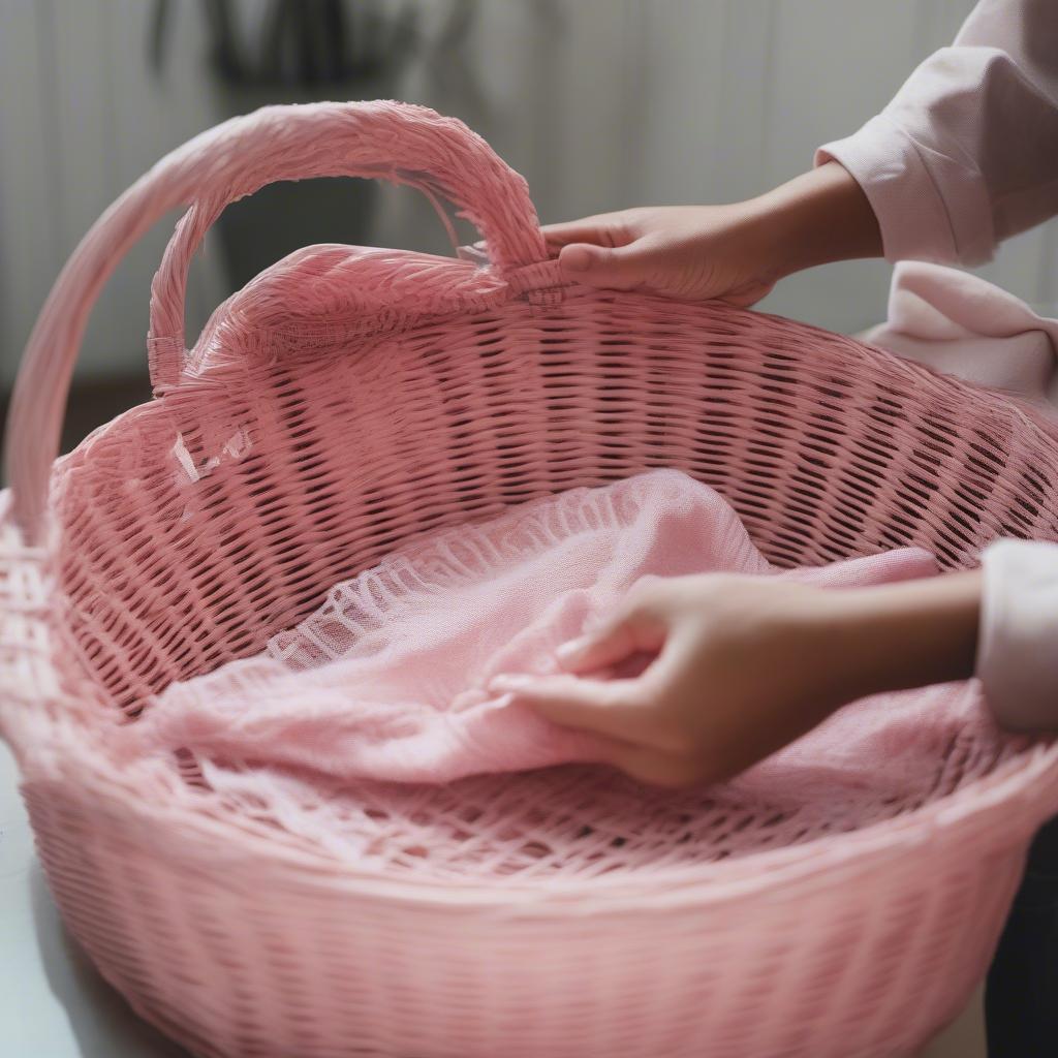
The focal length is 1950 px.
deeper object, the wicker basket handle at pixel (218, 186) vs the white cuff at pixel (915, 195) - the white cuff
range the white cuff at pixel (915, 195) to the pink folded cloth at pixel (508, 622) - 292 millimeters
